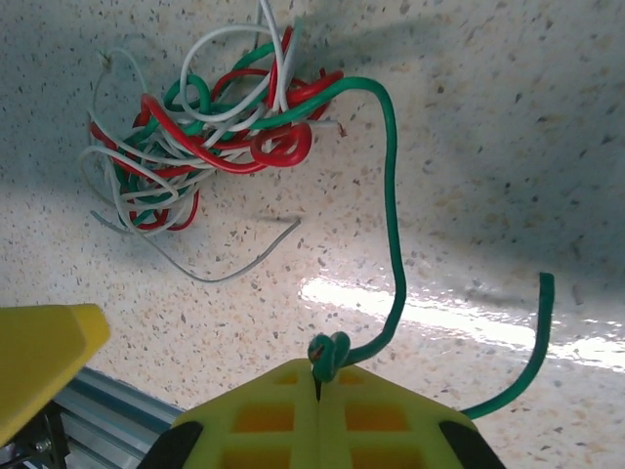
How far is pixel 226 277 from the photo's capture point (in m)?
0.181

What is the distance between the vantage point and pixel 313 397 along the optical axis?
7.2 centimetres

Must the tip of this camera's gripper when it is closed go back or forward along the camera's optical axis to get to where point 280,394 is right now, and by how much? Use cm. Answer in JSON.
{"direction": "back", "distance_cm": 2.0}

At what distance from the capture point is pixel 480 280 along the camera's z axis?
125 mm

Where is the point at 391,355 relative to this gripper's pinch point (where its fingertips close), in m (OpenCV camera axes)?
(0.029, 0.011, 0.055)

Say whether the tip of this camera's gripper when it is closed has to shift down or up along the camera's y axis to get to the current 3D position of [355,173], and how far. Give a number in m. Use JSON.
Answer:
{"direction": "up", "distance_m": 0.058}

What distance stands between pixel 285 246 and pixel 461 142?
79mm

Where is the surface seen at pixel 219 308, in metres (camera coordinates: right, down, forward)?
(-0.047, 0.035, 0.190)

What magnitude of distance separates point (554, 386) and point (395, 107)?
103 mm

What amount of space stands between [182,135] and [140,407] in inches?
8.59

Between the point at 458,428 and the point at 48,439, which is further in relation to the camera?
the point at 48,439

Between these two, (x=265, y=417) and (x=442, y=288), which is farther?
(x=442, y=288)

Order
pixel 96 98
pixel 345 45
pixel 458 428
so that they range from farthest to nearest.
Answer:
1. pixel 96 98
2. pixel 345 45
3. pixel 458 428

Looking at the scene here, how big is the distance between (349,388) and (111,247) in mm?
197

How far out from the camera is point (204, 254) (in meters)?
0.186

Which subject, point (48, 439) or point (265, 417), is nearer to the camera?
point (265, 417)

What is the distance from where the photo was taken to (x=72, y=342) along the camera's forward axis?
9.7 centimetres

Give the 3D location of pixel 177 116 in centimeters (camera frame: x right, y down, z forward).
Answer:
(-4.9, -4.4, 13.6)

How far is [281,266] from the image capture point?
0.539ft

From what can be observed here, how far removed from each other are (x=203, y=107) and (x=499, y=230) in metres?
0.106

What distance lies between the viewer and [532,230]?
0.114 meters

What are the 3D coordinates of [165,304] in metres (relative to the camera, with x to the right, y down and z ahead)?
(-0.082, 0.037, 0.212)

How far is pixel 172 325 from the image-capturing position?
0.213 m

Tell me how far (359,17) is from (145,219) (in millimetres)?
130

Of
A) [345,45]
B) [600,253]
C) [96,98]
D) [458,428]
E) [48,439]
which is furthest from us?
[48,439]

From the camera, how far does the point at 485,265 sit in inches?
4.83

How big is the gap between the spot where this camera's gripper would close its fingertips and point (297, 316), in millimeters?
74
